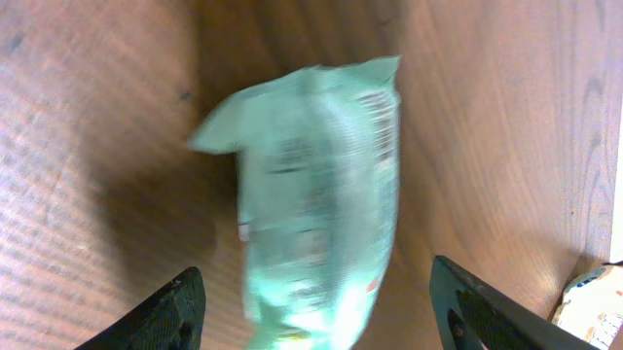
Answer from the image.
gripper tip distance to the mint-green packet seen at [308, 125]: 5 cm
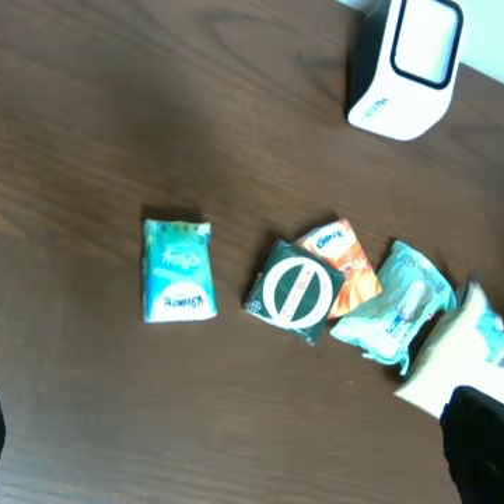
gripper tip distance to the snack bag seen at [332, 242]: 31 cm
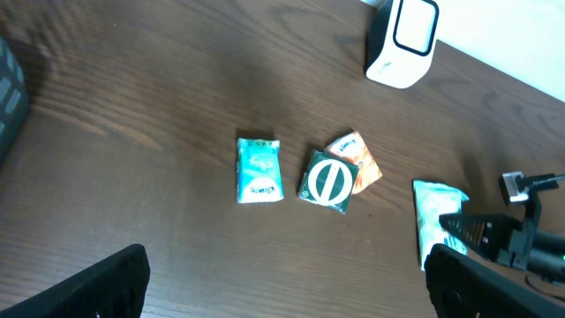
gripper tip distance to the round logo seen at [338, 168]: 27 cm
